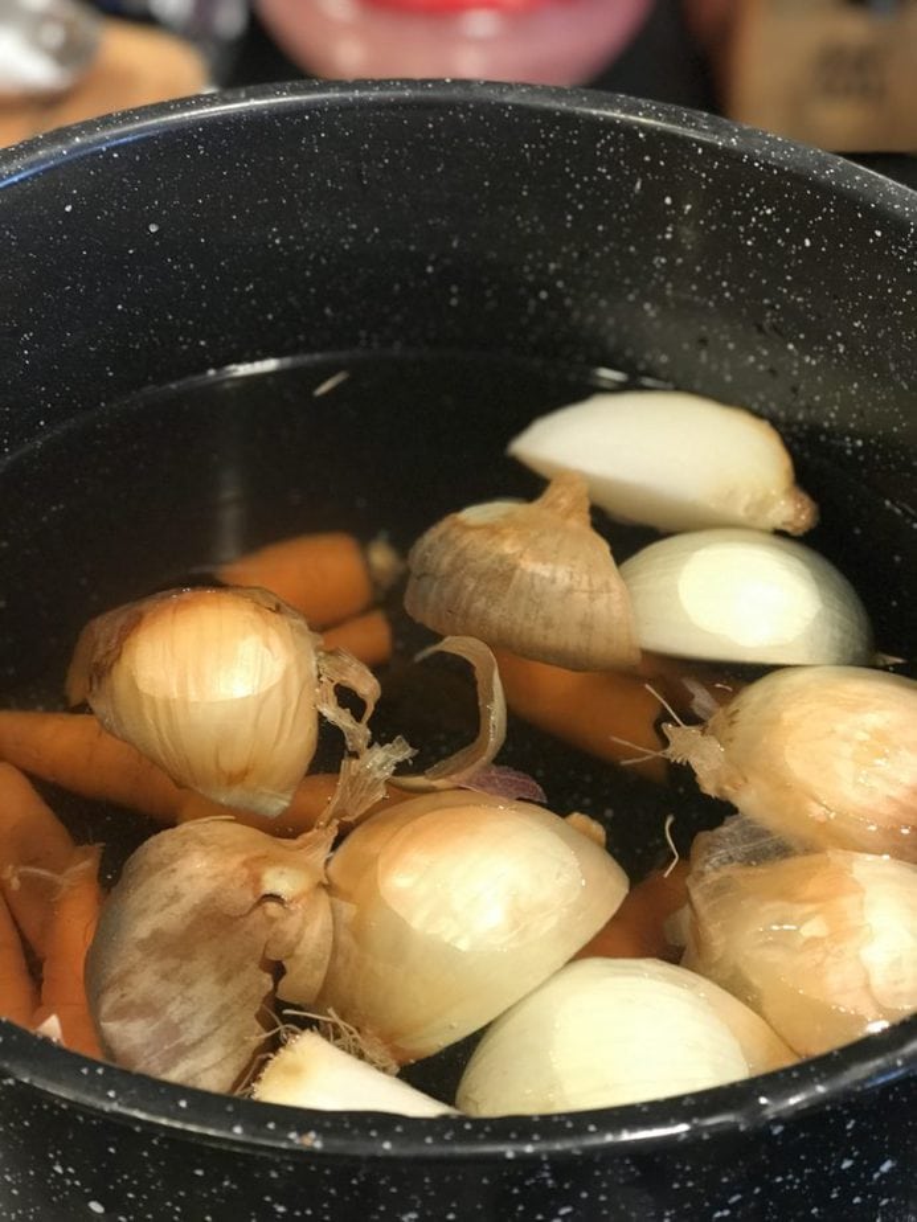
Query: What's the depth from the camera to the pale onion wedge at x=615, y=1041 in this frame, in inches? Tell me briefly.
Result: Maybe 20.3 inches.
